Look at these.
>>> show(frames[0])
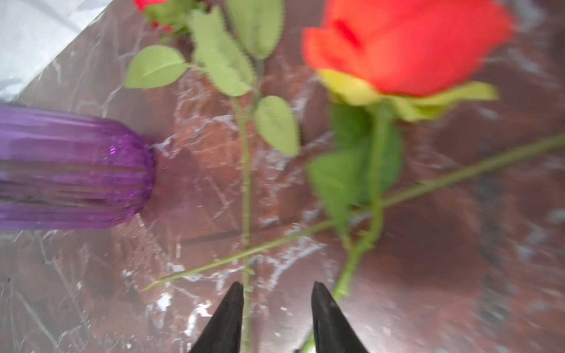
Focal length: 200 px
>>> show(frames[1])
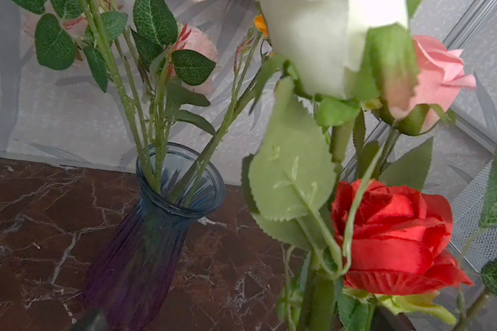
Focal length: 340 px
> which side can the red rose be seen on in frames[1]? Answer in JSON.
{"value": "right"}
